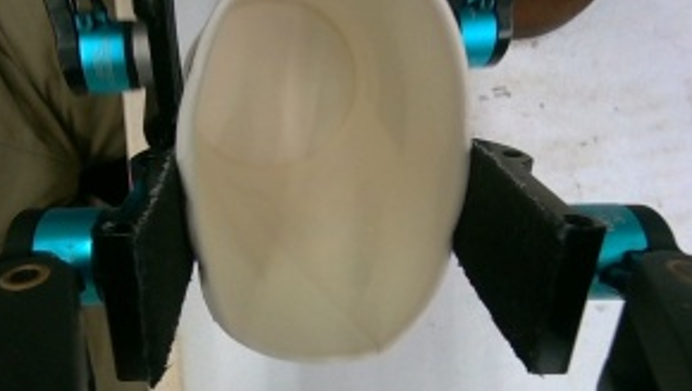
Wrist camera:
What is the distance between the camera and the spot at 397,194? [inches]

4.7

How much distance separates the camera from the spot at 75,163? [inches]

13.9

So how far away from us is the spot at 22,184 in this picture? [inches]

12.1

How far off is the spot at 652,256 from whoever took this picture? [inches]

3.1

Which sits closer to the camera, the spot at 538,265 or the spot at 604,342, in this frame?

spot at 538,265

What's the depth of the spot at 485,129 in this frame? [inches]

10.2

